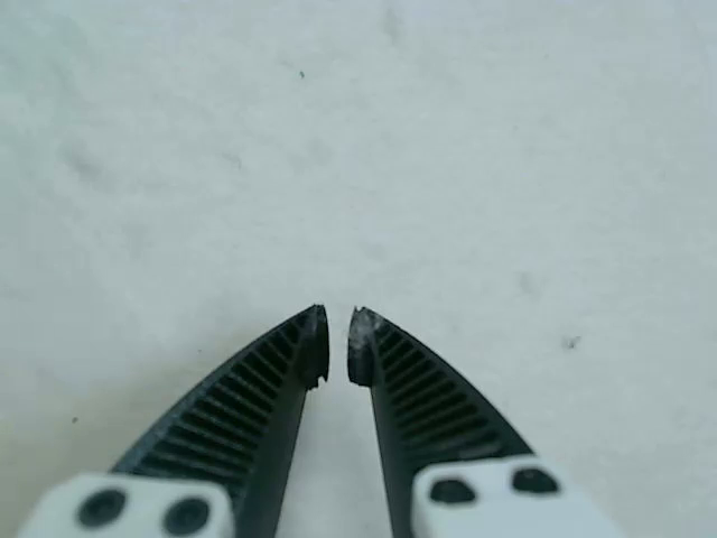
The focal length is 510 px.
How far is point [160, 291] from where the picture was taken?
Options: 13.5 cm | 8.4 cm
13.5 cm
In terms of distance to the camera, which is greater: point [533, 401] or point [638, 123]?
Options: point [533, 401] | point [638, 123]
point [638, 123]
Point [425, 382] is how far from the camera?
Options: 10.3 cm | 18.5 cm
10.3 cm
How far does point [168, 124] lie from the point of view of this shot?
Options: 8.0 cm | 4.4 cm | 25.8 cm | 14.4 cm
14.4 cm
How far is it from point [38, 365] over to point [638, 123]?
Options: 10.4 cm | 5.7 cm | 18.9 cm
18.9 cm
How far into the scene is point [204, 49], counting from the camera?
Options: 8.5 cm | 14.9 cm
14.9 cm
